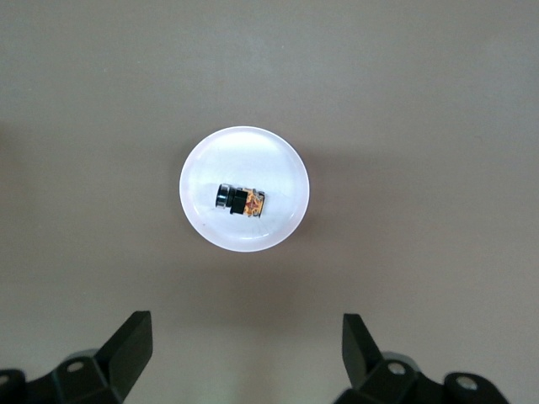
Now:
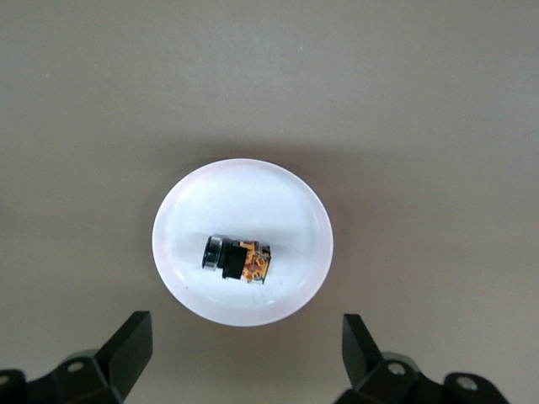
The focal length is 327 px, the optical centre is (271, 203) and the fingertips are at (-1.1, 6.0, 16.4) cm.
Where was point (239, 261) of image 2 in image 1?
[241, 200]
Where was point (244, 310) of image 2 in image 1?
[246, 241]
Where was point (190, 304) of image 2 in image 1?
[207, 236]
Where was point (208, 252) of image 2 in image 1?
[219, 195]
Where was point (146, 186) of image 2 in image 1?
[173, 149]
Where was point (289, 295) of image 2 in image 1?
[279, 228]
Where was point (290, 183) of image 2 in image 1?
[278, 145]
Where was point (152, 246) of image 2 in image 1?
[179, 193]
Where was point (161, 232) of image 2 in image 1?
[185, 183]
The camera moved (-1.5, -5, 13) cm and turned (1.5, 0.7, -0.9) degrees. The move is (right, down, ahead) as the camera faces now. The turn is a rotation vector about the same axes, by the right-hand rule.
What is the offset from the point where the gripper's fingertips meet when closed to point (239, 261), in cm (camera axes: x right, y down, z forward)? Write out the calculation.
Match in image 1: (241, 200)
Lens distortion: small
Without the rotation = (241, 200) rotated by (-1.5, -0.7, 0.9) degrees = (237, 208)
Parallax in y = 208 − 261 = -53 px
Pixels from centre = 208 − 203 = 5 px
Depth = (focal length × move down − pixels from centre × move ahead) ÷ parallax = (327 × (-5) − 5 × 13) ÷ (-53) = (-1635 − 65) ÷ (-53) = -1700 ÷ (-53) = 32.1 cm
Right of the camera = (x − centre x) × depth ÷ focal length = (239 − 271) × 32.1 ÷ 327 = -3.1 cm
Down from the camera = (y − centre y) × depth ÷ focal length = (261 − 203) × 32.1 ÷ 327 = 5.7 cm
From the fingertips = (right, down, depth) − fingertips = (-3.1, 5.7, 32.1) − (-1.1, 6.0, 16.4) = (-2.0, -0.3, 15.7) cm
Between the fingers? no
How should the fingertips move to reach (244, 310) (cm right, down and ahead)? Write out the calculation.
Match in image 1: (246, 241)
Lens distortion: small
Without the rotation = (246, 241) rotated by (-1.5, -0.7, 0.9) degrees = (241, 249)
Parallax in y = 249 − 310 = -61 px
Pixels from centre = 249 − 203 = 46 px
Depth = (focal length × move down − pixels from centre × move ahead) ÷ parallax = (327 × (-5) − 46 × 13) ÷ (-61) = (-1635 − 598) ÷ (-61) = -2233 ÷ (-61) = 36.6 cm
Right of the camera = (x − centre x) × depth ÷ focal length = (244 − 271) × 36.6 ÷ 327 = -3.0 cm
Down from the camera = (y − centre y) × depth ÷ focal length = (310 − 203) × 36.6 ÷ 327 = 12.0 cm
From the fingertips = (right, down, depth) − fingertips = (-3.0, 12.0, 36.6) − (-1.1, 6.0, 16.4) = (-1.9, 6.0, 20.2) cm
Between the fingers? no
